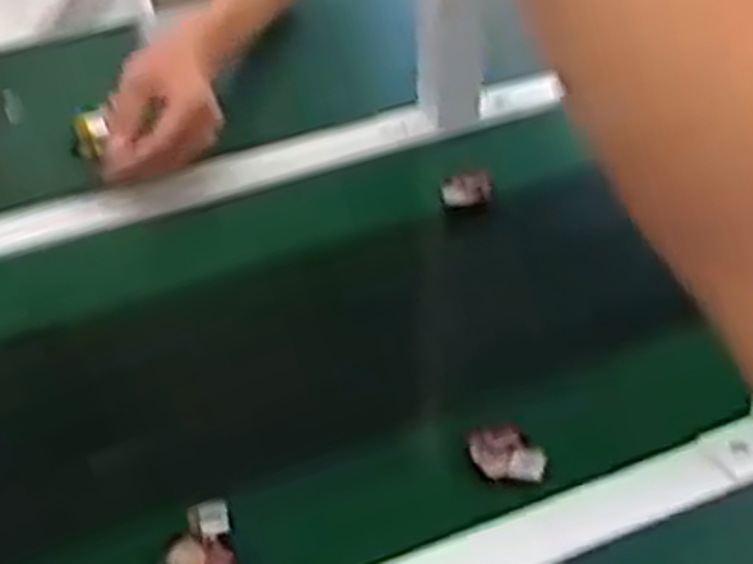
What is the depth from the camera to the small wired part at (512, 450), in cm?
75.4
